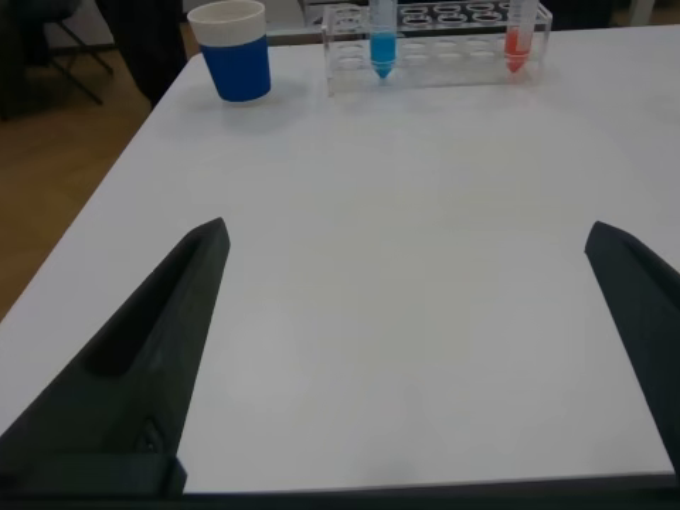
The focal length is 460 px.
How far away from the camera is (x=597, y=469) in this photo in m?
0.204

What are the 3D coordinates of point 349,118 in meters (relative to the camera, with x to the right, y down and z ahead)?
(0.010, -0.141, 0.472)

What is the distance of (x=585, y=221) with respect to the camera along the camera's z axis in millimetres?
327

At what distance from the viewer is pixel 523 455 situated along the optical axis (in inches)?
8.39

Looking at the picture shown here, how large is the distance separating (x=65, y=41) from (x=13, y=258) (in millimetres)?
1881

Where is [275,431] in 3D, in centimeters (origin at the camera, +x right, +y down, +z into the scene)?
(-3.2, 9.0, 23.6)

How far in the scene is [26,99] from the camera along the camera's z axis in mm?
2192

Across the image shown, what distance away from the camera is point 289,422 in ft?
0.783

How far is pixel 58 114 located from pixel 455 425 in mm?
2557

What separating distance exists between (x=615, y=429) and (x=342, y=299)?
0.167m

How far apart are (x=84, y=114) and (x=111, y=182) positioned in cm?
214.1

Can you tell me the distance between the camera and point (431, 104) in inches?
18.88

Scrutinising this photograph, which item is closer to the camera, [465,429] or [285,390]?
[465,429]

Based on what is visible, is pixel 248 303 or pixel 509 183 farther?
pixel 509 183

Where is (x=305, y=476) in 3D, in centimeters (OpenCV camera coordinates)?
(-1.6, 10.5, 21.8)

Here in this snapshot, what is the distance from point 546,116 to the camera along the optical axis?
0.444 meters

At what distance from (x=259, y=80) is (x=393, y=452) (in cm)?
41.1

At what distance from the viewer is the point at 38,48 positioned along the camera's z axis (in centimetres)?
237.7

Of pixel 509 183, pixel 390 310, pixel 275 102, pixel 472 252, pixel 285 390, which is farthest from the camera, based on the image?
pixel 275 102

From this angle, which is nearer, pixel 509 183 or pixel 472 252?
pixel 472 252

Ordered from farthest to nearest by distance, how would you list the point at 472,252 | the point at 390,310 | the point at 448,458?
1. the point at 472,252
2. the point at 390,310
3. the point at 448,458

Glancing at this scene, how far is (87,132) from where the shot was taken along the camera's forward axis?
2.083 meters

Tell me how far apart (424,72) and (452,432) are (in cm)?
41.2
